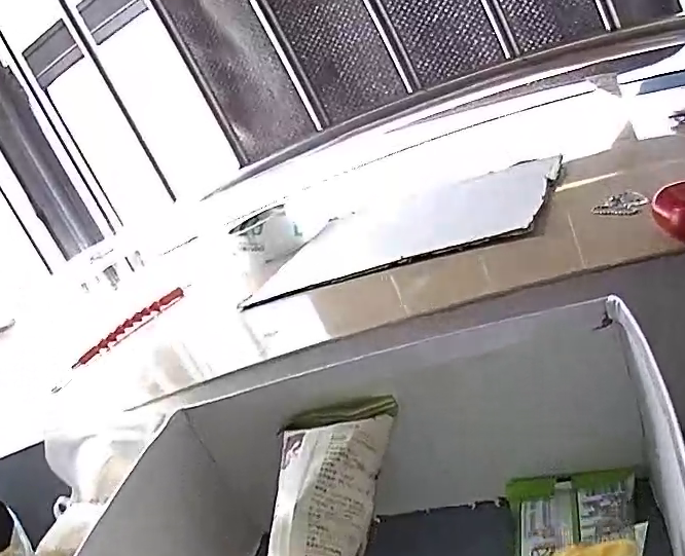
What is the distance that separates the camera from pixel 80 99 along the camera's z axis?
35.50 inches

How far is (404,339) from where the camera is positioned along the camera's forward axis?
35.3 centimetres

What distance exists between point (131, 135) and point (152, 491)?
63.6cm

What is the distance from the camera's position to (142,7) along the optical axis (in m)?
0.841

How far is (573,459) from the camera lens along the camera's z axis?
12.96 inches

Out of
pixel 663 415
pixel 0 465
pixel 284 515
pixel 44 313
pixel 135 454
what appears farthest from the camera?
pixel 44 313

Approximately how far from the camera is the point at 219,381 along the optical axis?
1.403 ft

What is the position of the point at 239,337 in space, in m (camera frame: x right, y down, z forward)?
(-0.081, 0.045, 0.494)

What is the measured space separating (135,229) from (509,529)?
752mm

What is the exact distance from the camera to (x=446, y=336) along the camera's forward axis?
330 mm

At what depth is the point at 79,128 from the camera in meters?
0.913

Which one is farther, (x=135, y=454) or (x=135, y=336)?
(x=135, y=336)

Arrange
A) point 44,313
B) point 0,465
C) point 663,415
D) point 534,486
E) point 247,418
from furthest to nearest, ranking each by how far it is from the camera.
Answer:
point 44,313
point 0,465
point 247,418
point 534,486
point 663,415

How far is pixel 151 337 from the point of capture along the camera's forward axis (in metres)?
0.642

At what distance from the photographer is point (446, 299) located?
0.381 m

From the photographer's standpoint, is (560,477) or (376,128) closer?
(560,477)

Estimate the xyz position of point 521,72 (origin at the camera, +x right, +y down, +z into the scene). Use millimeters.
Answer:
(202, -253, 701)

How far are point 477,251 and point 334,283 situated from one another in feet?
0.407

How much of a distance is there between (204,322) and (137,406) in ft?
0.461

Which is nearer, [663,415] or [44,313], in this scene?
[663,415]

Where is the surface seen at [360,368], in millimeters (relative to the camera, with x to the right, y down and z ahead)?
(10, 51, 352)

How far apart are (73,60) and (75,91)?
5.6cm

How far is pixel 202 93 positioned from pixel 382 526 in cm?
64.3
